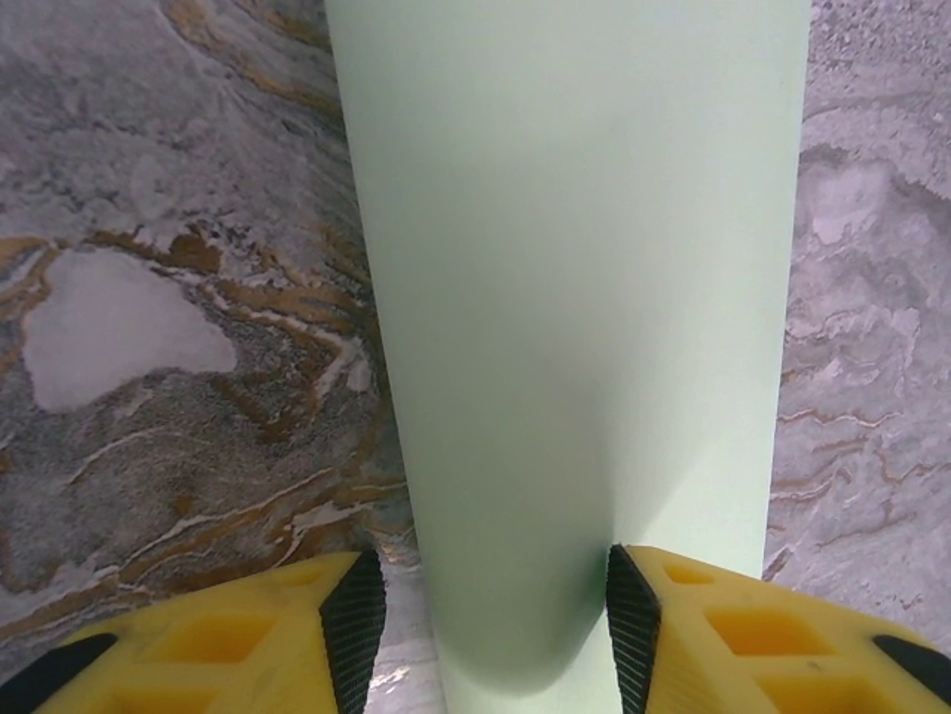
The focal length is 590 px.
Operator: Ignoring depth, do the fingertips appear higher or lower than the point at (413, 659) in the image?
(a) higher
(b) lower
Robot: a
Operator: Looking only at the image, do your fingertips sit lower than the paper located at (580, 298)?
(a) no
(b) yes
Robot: b
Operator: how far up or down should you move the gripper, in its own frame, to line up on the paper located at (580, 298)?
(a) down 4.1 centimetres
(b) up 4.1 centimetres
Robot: b
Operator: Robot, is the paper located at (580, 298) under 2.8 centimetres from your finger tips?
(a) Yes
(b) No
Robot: b
